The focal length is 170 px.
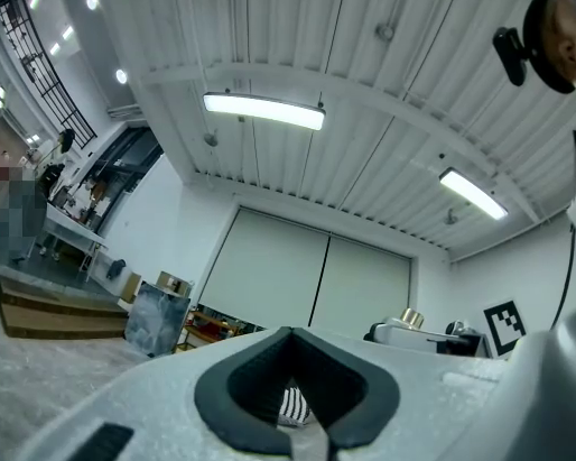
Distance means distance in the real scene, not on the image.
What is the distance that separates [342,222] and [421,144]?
174.6 centimetres

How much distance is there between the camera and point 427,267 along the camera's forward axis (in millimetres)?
2679

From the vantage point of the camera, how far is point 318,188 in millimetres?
2655

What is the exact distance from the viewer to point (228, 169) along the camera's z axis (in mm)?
2871

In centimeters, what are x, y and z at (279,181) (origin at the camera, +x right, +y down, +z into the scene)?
(-14.1, -83.0, 278.1)

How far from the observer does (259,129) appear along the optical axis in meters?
1.982

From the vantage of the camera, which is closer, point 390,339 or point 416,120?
point 390,339

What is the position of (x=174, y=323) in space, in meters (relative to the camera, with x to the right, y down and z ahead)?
(-1.495, 1.194, 1.766)

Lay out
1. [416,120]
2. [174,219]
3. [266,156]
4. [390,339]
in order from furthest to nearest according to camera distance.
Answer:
[174,219] → [266,156] → [416,120] → [390,339]

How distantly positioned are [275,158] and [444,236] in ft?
11.012

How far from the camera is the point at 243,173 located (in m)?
2.845

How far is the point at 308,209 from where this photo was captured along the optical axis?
2.970 metres

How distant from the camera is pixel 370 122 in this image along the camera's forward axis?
149.6 centimetres

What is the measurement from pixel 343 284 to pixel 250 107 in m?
2.760

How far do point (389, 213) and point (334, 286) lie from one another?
5.087 ft

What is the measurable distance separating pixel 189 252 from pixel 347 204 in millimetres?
2760

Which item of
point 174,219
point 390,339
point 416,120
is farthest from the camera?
point 174,219

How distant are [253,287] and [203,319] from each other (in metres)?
0.943

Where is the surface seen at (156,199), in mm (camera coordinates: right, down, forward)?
(-2693, -679, 2942)

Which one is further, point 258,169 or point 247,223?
point 247,223

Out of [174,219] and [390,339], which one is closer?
[390,339]

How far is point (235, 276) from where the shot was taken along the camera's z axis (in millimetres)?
2606

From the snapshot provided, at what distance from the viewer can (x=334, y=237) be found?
306.7 centimetres
